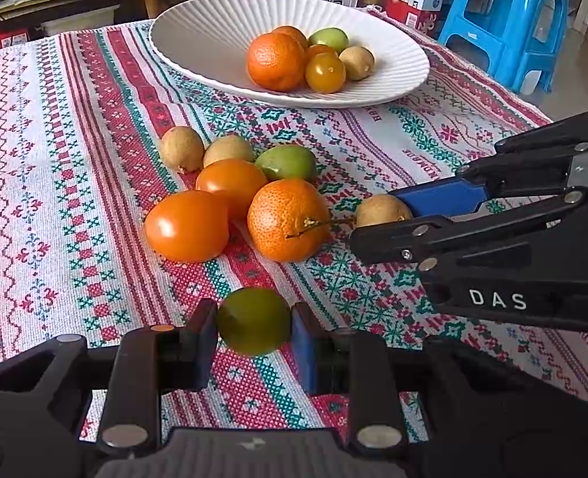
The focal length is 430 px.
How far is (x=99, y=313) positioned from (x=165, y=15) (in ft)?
0.820

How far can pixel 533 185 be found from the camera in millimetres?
170

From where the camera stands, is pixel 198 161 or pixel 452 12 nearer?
pixel 198 161

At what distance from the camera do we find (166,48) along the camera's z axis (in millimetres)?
267

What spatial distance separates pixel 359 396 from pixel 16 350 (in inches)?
5.55

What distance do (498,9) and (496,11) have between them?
1.3 cm

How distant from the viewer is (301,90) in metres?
0.299

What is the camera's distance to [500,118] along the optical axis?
342 millimetres

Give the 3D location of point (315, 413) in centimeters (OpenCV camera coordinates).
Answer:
(0.9, 6.6, 15.4)

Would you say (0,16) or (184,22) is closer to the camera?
(184,22)

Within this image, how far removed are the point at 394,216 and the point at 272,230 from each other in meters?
0.057

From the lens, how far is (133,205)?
0.676 ft

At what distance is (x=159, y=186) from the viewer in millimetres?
223

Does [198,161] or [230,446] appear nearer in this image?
[230,446]

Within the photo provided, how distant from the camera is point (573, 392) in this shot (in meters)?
0.167

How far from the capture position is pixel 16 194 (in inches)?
7.67

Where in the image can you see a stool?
(508, 11)

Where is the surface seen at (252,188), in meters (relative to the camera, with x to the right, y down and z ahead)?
(-0.019, -0.024, 0.204)

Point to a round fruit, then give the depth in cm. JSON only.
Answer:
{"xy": [253, 320], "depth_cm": 14.6}
